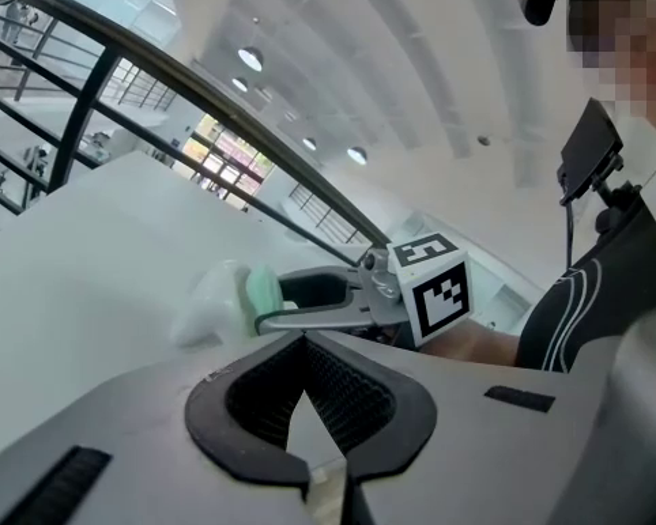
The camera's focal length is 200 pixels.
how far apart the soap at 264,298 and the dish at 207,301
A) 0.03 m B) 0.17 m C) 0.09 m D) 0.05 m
D)
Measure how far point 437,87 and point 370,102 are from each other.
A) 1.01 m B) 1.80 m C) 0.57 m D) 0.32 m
B)
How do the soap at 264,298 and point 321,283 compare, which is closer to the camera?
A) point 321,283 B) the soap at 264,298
B)
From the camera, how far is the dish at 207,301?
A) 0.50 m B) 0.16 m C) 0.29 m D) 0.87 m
B)
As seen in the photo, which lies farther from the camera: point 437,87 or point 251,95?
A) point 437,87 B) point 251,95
B)
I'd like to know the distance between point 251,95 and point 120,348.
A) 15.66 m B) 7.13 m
B)
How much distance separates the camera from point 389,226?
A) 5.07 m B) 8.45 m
A)
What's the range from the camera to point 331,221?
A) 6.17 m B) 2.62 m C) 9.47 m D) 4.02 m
A)
